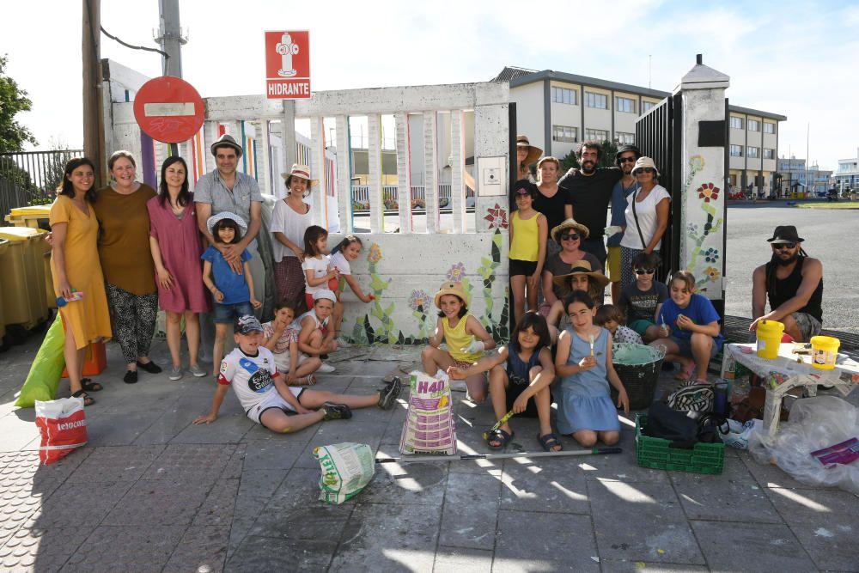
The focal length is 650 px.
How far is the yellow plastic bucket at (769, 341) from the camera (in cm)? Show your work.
Endpoints: (769, 320), (769, 359)
Real size ~ 25.0 cm
Size in pixels = 359 - 320 = 39 px
Distance = focal length * real size / size in pixels = 650 * 25.0 / 39 = 416.7 cm
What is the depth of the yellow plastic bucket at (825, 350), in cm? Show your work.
Endpoints: (825, 335), (825, 369)
Real size ~ 20.7 cm
Size in pixels = 369 - 335 = 34 px
Distance = focal length * real size / size in pixels = 650 * 20.7 / 34 = 395.7 cm
